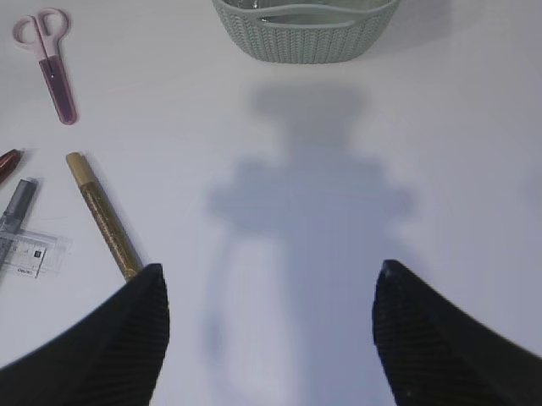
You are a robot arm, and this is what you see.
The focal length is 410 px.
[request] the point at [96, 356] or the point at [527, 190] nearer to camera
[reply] The point at [96, 356].
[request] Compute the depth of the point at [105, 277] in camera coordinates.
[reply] 34.6cm.
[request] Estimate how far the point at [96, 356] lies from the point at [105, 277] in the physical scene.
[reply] 29.5cm.
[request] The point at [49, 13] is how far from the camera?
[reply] 40.7cm.
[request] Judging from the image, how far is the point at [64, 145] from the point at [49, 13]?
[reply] 13.9cm.
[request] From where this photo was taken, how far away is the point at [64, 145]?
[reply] 37.5cm.
